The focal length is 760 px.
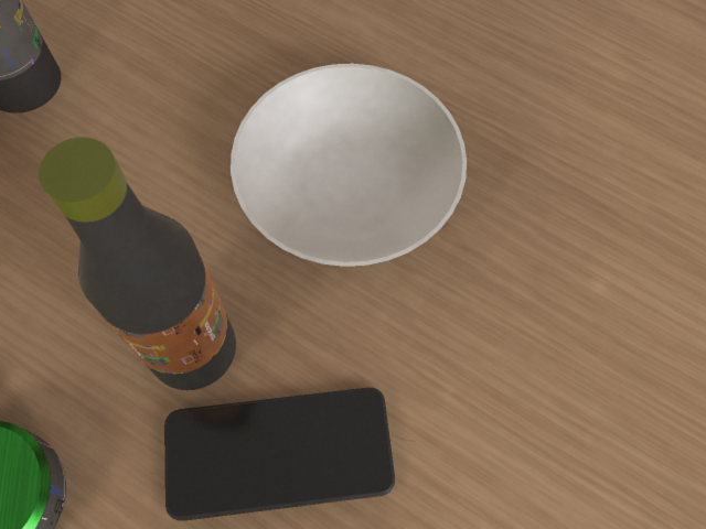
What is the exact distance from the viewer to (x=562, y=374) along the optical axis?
507mm

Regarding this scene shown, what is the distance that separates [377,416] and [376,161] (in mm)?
193

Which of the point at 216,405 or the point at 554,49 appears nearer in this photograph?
the point at 216,405

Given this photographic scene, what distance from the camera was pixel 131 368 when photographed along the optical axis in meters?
0.511

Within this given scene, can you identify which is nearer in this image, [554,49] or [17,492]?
[17,492]

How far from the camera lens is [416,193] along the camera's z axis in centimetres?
55.6

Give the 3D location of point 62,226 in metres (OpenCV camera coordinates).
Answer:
(-0.209, -0.027, 0.554)

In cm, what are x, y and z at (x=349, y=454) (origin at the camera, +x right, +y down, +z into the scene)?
(-0.2, 12.0, 47.9)

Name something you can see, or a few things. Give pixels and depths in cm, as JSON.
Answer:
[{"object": "bowl", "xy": [349, 164], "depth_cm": 56.9}, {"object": "phone", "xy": [277, 453], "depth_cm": 47.9}, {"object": "bottle", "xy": [139, 268], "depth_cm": 35.6}]

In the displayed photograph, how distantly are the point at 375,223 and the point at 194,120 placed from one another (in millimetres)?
166

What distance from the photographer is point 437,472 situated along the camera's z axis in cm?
48.2

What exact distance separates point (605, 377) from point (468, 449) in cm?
10.6

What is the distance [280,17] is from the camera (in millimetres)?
632

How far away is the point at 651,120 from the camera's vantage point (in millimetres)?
590

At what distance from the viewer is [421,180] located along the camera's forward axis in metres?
0.558

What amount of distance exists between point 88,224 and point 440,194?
0.927 feet

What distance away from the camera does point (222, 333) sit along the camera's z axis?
1.534 feet
